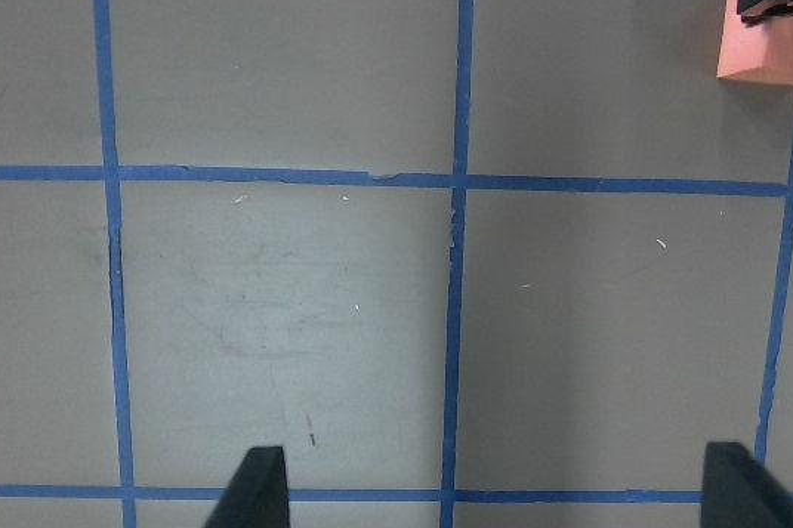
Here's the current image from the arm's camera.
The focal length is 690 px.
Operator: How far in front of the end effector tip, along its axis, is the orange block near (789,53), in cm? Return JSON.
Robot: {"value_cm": 29.3}
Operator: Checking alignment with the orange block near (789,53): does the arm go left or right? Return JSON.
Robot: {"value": "right"}
